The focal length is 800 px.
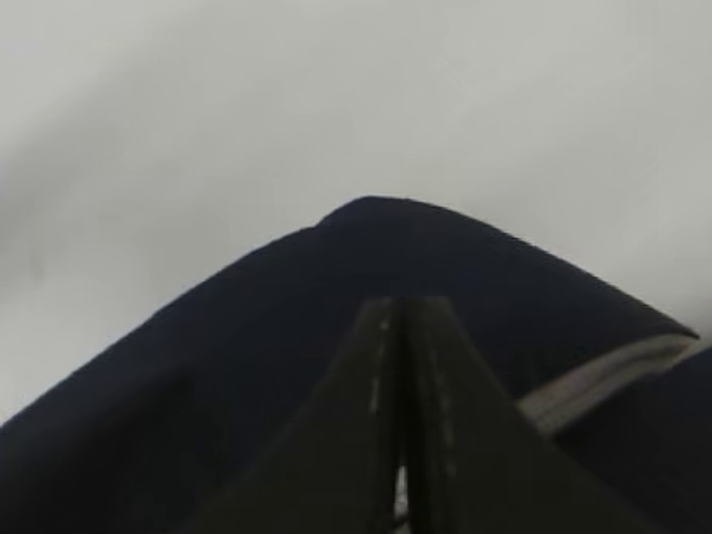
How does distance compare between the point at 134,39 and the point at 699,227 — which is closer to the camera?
the point at 699,227

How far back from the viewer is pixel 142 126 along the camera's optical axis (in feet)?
1.727

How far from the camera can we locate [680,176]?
0.370 meters

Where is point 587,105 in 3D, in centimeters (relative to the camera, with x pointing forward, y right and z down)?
(40.8, 12.1, -8.5)

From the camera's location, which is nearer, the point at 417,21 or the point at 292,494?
the point at 292,494

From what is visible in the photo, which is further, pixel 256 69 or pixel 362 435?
pixel 256 69

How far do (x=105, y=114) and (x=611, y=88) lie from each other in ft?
1.094

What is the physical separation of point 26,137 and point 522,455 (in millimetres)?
552

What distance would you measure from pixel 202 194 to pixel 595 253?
0.233m

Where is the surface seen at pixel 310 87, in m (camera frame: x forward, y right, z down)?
(0.487, -0.028, -0.111)

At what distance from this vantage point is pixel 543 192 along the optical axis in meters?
0.393

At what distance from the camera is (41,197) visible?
52.9 cm

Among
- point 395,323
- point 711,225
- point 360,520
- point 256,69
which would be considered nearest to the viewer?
point 360,520

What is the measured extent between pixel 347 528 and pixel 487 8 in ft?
1.444

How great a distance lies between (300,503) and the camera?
0.072 metres

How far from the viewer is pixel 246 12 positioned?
543 mm

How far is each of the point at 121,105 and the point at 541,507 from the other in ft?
1.708

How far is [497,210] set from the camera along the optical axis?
398 millimetres

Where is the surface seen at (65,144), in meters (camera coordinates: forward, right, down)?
(0.545, -0.193, -0.083)

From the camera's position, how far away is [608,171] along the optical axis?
385 mm

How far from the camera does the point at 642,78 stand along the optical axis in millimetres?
402

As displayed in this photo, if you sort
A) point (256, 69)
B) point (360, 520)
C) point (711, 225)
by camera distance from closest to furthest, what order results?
1. point (360, 520)
2. point (711, 225)
3. point (256, 69)

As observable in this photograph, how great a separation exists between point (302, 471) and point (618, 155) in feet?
1.132
